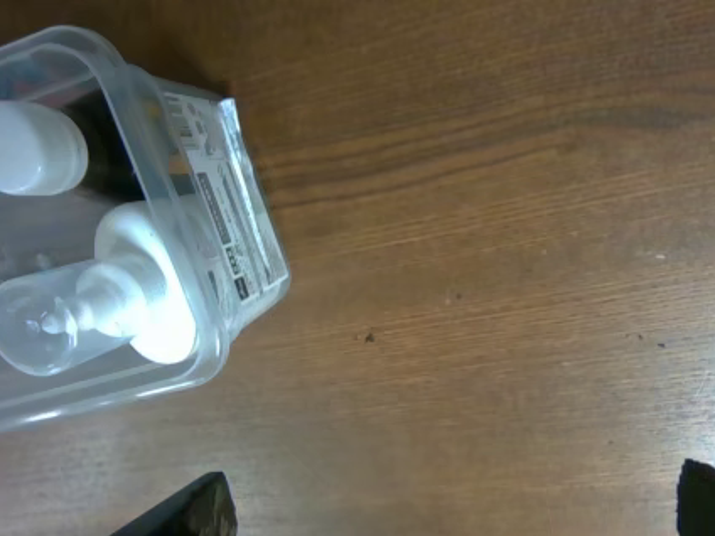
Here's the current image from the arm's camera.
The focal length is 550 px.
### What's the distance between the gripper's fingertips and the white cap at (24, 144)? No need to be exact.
roughly 0.18 m

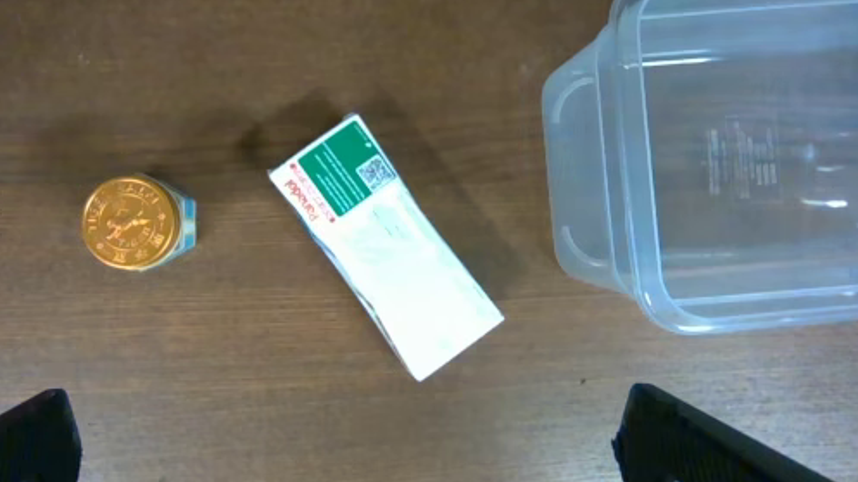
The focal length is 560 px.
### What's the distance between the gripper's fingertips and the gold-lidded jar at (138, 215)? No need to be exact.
roughly 0.17 m

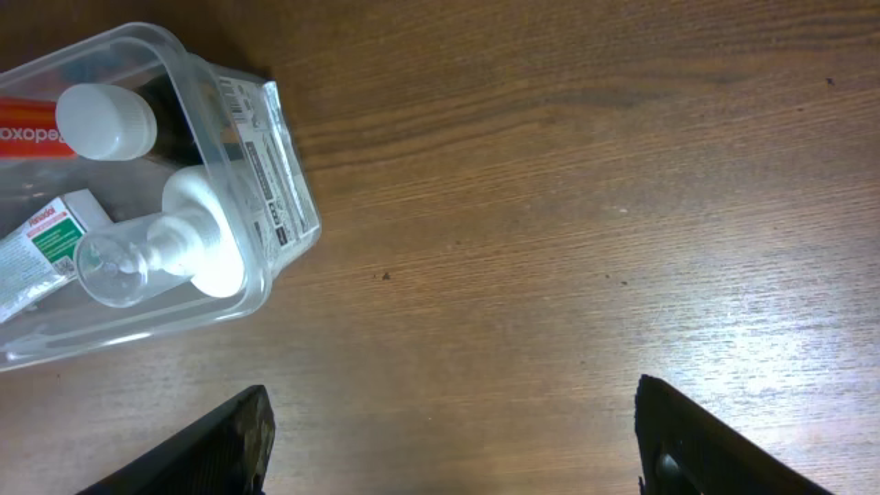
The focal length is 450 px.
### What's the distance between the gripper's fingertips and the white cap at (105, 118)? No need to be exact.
roughly 0.18 m

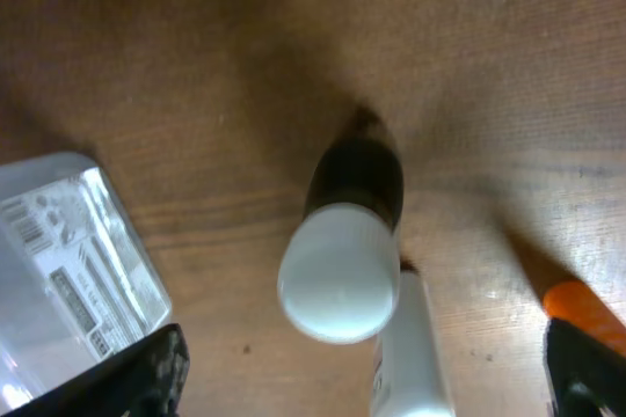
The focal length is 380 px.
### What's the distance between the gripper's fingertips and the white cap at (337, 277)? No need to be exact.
roughly 0.02 m

